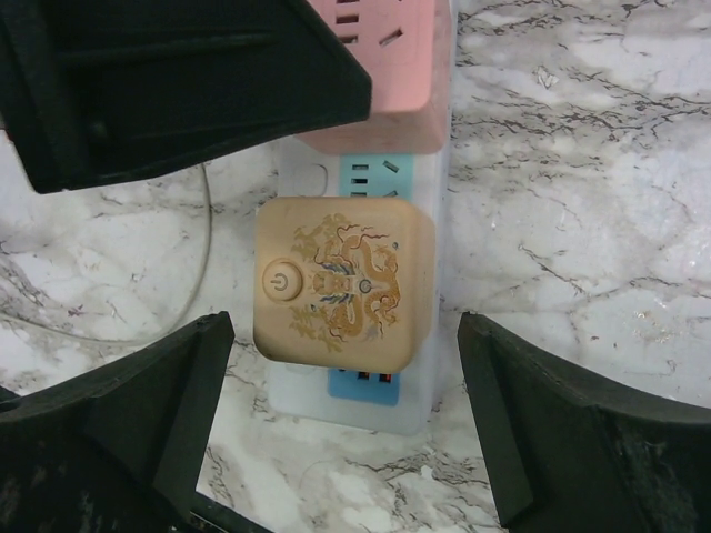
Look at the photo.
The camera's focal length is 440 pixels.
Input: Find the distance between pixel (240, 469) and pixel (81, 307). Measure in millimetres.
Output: Just about 152 mm.
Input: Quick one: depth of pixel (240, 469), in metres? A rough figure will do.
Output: Looks like 0.26 m.
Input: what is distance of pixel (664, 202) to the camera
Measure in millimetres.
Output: The depth is 189 mm.
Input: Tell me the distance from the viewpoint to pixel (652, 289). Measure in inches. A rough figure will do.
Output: Somewhere near 8 in.
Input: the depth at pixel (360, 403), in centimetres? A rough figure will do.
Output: Around 20 cm.
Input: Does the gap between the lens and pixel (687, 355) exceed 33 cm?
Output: no
